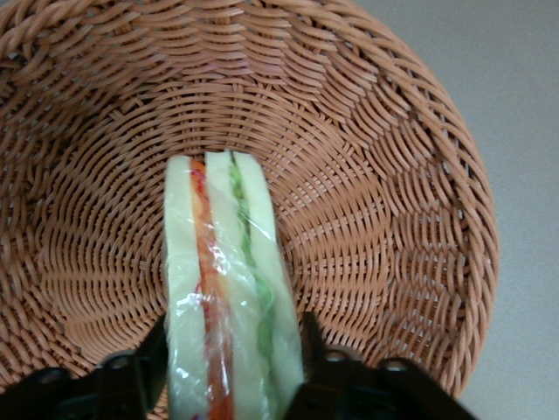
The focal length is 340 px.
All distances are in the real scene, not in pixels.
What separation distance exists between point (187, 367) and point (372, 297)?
0.121m

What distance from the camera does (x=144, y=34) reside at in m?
0.160

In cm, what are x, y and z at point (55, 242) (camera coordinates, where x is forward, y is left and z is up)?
(20.4, 13.7, -1.7)

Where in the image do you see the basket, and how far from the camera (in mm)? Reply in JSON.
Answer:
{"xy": [375, 174], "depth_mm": 195}

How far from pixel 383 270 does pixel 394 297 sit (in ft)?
0.058

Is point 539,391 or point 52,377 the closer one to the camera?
point 52,377

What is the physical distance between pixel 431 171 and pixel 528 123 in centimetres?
8.8

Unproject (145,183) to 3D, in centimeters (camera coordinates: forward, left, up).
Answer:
(19.8, 8.0, 1.8)

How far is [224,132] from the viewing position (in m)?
0.194

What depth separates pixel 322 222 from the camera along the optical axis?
0.199 meters

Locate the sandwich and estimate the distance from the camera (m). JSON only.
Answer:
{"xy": [223, 290], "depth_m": 0.140}

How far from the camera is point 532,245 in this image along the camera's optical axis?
21.4 centimetres

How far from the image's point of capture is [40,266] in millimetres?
205

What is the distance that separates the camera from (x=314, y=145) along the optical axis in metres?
0.192

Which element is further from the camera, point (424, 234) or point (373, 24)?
point (424, 234)

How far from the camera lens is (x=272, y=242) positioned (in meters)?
0.157

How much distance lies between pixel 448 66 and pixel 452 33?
0.018 meters

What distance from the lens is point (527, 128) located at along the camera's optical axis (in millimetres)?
200

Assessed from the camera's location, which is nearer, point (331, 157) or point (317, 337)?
point (317, 337)
